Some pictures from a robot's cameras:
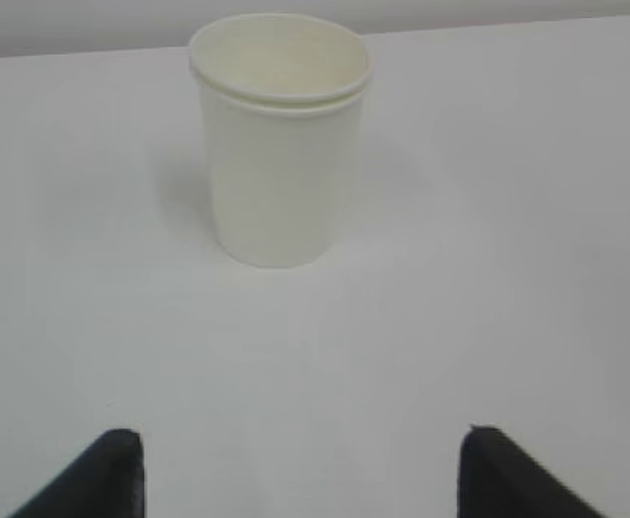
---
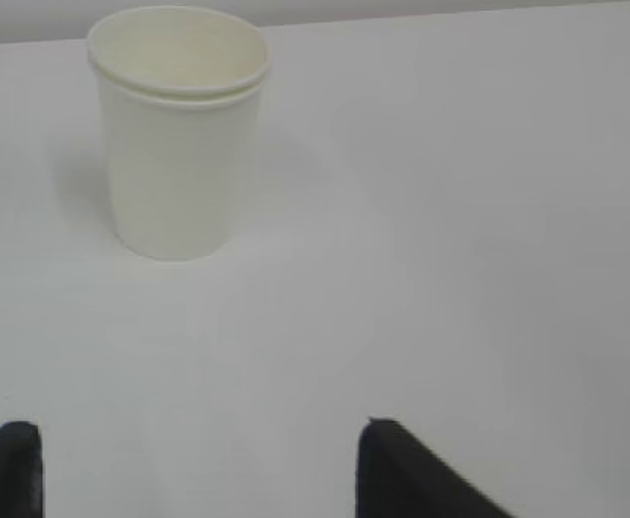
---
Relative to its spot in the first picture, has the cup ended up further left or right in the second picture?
Left
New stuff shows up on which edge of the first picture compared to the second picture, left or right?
Left
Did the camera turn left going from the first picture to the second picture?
No
